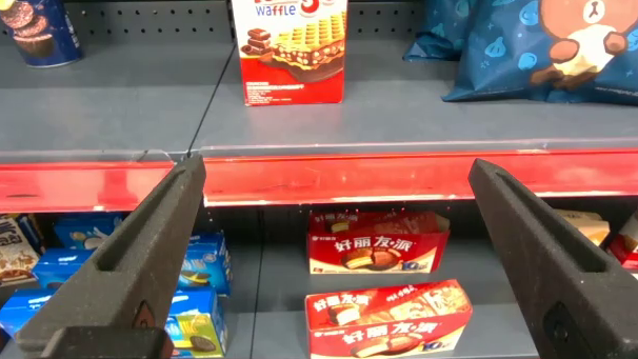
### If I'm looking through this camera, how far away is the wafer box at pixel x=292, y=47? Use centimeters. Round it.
~32cm

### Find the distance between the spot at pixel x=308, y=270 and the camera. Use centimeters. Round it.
~69cm

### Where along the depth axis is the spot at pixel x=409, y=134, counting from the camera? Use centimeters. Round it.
~30cm

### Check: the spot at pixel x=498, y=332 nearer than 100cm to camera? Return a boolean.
true

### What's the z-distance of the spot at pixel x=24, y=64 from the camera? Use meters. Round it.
~0.44m

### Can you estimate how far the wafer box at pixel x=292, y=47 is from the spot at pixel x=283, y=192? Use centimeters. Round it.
~14cm

